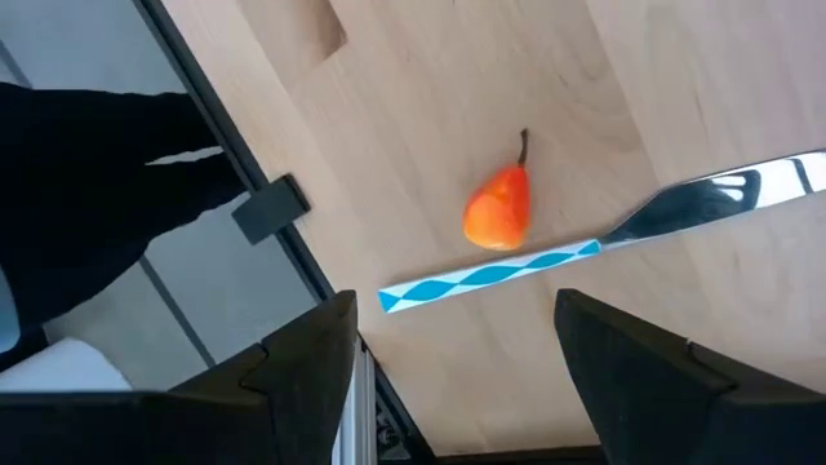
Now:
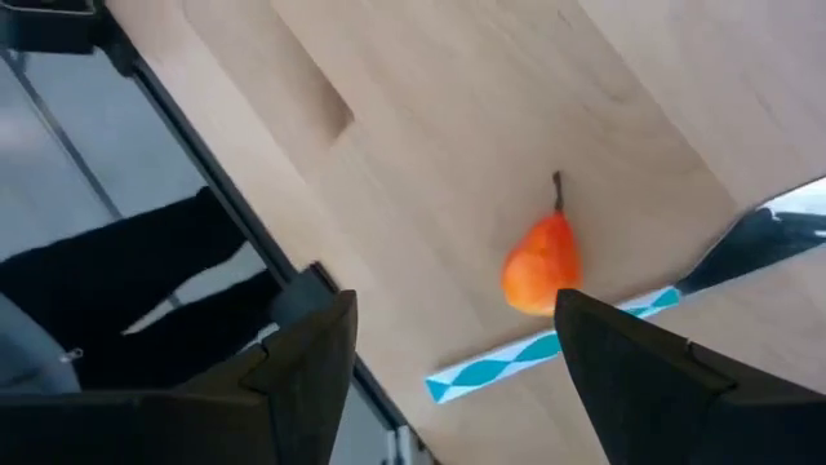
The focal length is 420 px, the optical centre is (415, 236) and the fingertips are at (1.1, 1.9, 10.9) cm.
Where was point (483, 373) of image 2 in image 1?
[431, 291]
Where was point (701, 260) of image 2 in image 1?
[623, 222]
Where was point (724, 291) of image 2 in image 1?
[634, 247]
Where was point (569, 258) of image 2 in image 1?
[523, 207]
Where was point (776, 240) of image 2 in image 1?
[682, 214]
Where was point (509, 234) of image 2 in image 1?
[475, 175]
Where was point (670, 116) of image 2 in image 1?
[626, 99]
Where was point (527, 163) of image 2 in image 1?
[500, 117]
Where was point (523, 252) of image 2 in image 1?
[486, 194]
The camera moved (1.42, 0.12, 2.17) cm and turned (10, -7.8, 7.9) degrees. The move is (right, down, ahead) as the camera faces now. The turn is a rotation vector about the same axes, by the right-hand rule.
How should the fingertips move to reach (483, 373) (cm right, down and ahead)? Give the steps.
Same point in image 1: (431, 291)
Lens distortion: small
With the camera's turn undone = (431, 291) rotated by (-10, 7.8, -7.9) degrees = (504, 363)
Disparity in x = 504 - 483 = 21 px
Pixels from centre = 504 - 415 = 89 px
Depth = (focal length * move right - pixels from centre * move ahead) / disparity = (420 * 1.42 - 89 * 2.17) / 21 = (596.4 - 193.13) / 21 = 403.27 / 21 = 19.2 cm
Right of the camera = (x - centre x) * depth / focal length = (483 - 415) * 19.2 / 420 = 3.1 cm
Down from the camera = (y - centre y) * depth / focal length = (373 - 236) * 19.2 / 420 = 6.3 cm
From the fingertips = (right, down, depth) - fingertips = (3.1, 6.3, 19.2) - (1.1, 1.9, 10.9) = (2.0, 4.4, 8.3) cm
Between the fingers? no
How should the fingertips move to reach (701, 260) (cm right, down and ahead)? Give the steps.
Same point in image 1: (623, 222)
Lens distortion: small
With the camera's turn undone = (623, 222) rotated by (-10, 7.8, -7.9) degrees = (702, 262)
Disparity in y = 262 - 260 = 2 px, too small to triangulate
Depth ≈ 14.5 cm
Right of the camera = (x - centre x) * depth / focal length = (701 - 415) * 14.5 / 420 = 9.9 cm
Down from the camera = (y - centre y) * depth / focal length = (260 - 236) * 14.5 / 420 = 0.8 cm
From the fingertips = (right, down, depth) - fingertips = (9.9, 0.8, 14.5) - (1.1, 1.9, 10.9) = (8.8, -1.1, 3.6) cm
Between the fingers? no
